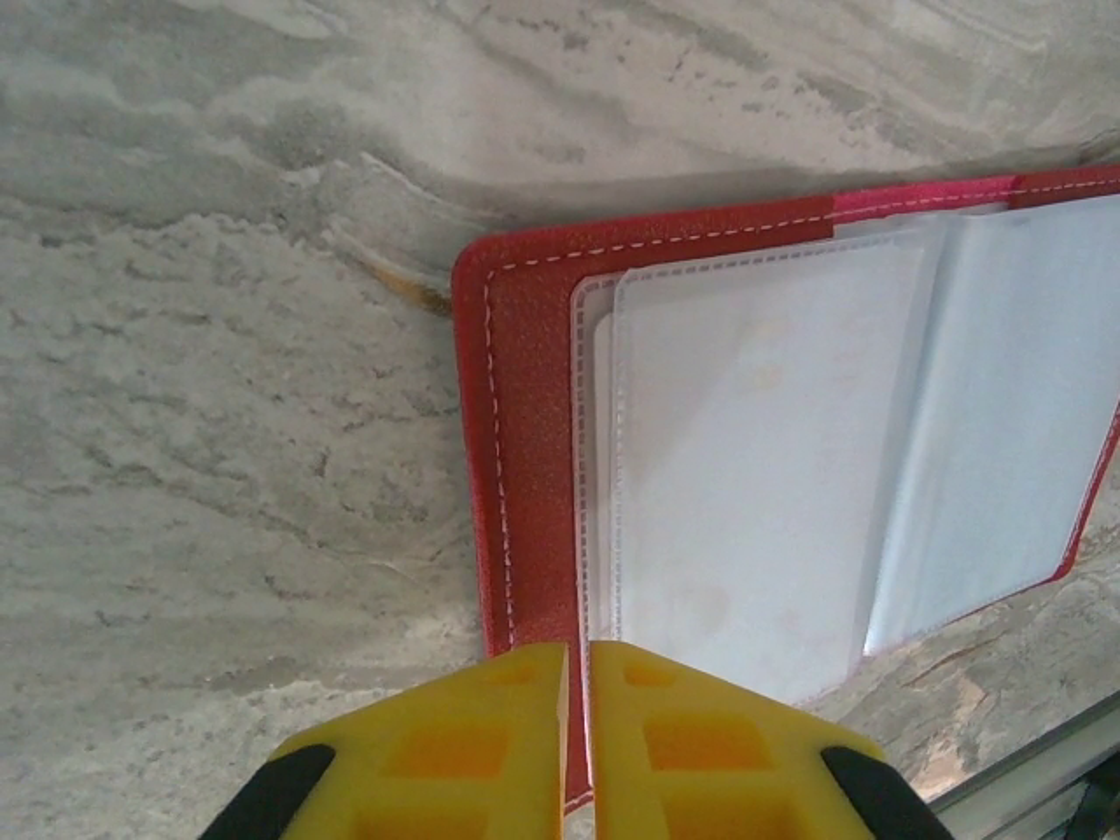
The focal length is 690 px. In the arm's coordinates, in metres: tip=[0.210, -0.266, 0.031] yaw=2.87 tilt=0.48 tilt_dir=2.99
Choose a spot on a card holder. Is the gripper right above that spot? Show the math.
Card holder: at (525, 438)
Spot straight below the gripper: (533, 616)
Error right in the image: about -0.001 m
Error up in the image: about 0.030 m
Image right, in the arm's axes = (cos(yaw), sin(yaw)) = (cos(2.87), sin(2.87)) = (-0.963, 0.268)
Image up, in the arm's axes = (-sin(yaw), cos(yaw)) = (-0.268, -0.963)
Move = error right * image right + error up * image up = -0.001 * (-0.963, 0.268) + 0.030 * (-0.268, -0.963) = (-0.007, -0.029) m
New position = tip + move = (0.210, -0.266) + (-0.007, -0.029) = (0.203, -0.295) m
Distance to move = sqrt((-0.007)^2 + (-0.029)^2) = 0.030 m
Lined up (within 0.02 m)? 0.030 >= 0.02, so no
